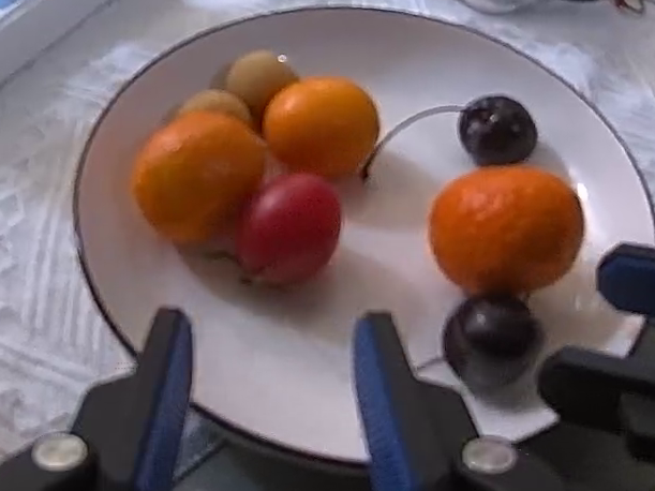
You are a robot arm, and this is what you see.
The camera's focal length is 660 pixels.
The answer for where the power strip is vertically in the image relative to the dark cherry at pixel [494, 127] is up.
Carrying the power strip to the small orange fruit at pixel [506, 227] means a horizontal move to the right in the frame.
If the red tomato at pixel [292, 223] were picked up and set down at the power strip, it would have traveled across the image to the left.
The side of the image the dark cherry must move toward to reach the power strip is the left.
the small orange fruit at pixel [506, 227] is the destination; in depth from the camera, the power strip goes closer
